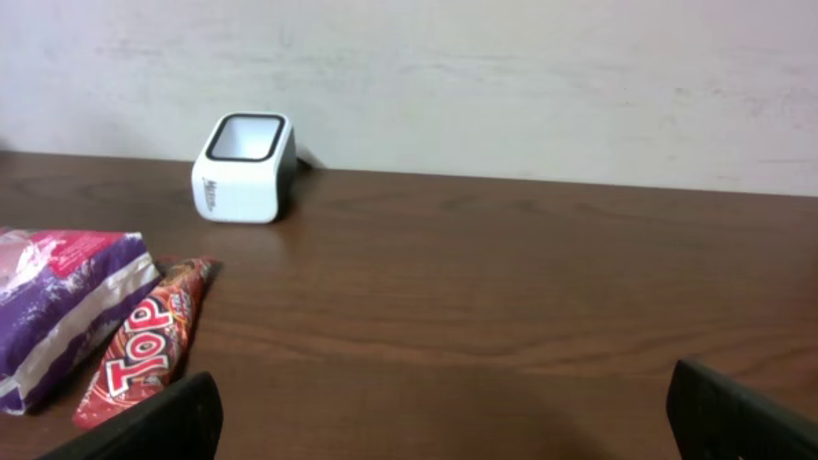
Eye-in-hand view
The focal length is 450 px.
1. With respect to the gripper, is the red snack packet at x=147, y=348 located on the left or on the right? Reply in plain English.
Left, no doubt.
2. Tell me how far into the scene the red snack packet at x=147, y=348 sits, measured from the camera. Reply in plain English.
Around 11.6 in.
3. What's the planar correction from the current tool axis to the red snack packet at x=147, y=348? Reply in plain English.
Move 7.6 in left and 4.5 in down.
